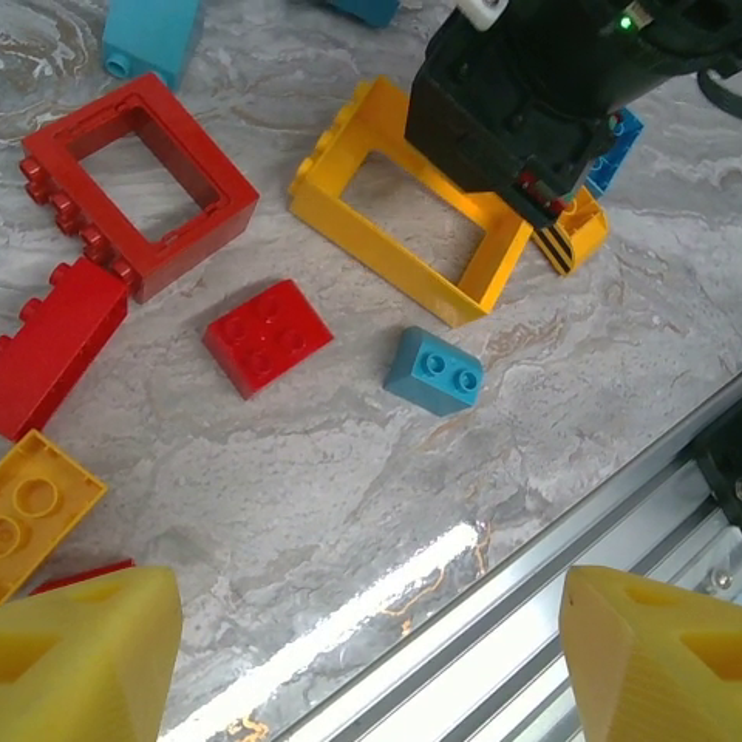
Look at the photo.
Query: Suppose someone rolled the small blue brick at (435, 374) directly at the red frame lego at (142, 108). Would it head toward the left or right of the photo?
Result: left
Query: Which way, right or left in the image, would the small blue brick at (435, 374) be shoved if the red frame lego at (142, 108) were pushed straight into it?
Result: right
